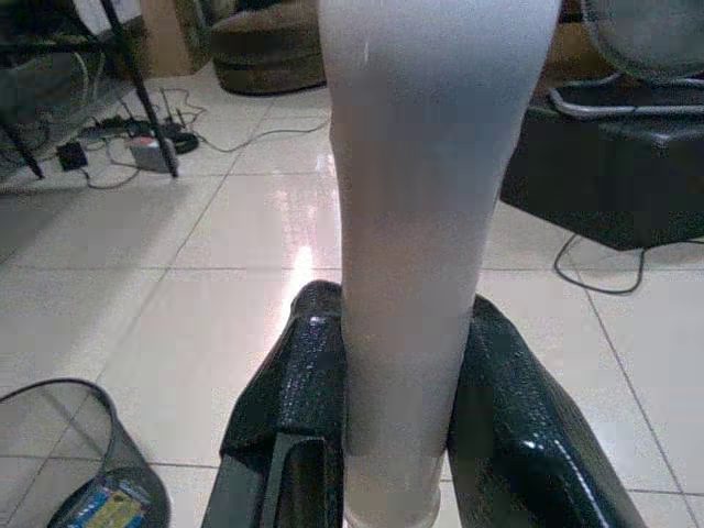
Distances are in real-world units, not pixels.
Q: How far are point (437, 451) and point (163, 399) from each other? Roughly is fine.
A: 35 inches.
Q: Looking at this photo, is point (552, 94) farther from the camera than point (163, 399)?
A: Yes.
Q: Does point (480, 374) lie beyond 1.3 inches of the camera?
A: Yes.
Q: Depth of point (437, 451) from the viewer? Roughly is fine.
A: 3 inches.
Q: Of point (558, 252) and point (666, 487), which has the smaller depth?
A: Point (666, 487).
